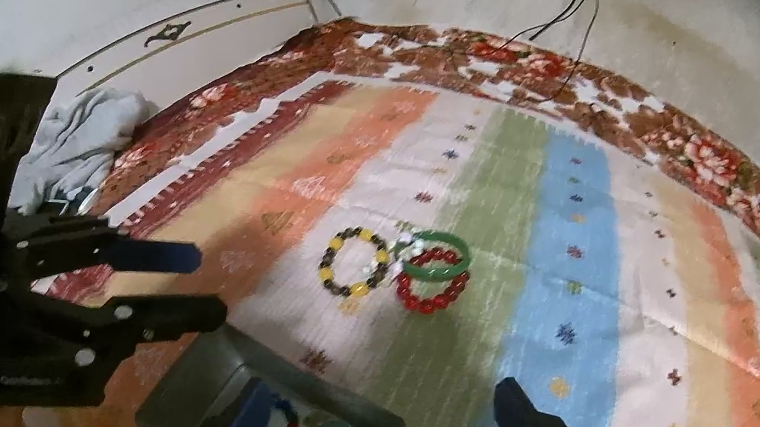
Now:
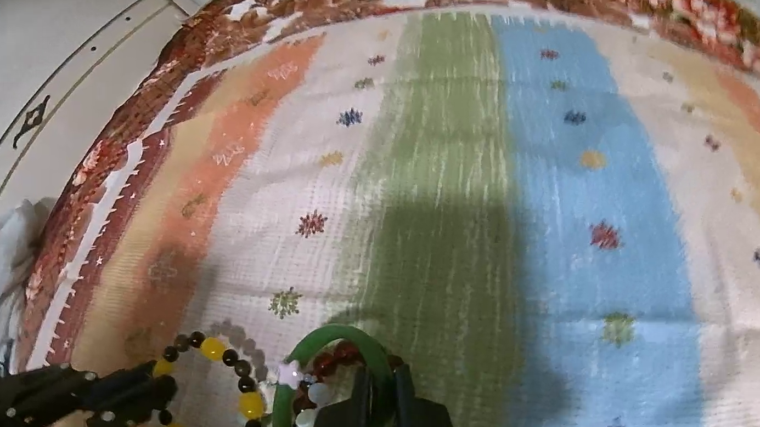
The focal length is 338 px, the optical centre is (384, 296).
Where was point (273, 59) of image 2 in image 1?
[398, 95]
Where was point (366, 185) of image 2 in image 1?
[458, 190]
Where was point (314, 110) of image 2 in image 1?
[429, 141]
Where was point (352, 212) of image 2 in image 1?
[448, 200]
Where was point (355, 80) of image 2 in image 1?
[456, 134]
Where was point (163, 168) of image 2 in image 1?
[300, 128]
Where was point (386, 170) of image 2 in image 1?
[471, 187]
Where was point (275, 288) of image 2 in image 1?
[398, 218]
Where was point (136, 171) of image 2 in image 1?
[269, 120]
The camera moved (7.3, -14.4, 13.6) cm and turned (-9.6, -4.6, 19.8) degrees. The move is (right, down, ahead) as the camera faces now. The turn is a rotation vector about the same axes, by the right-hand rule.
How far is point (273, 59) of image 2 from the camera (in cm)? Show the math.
In image 1: (398, 95)
Lens distortion: too large to triangulate
Depth ≈ 37.5 cm
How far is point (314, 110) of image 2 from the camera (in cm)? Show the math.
In image 1: (429, 141)
Lens distortion: too large to triangulate
Depth ≈ 28.2 cm
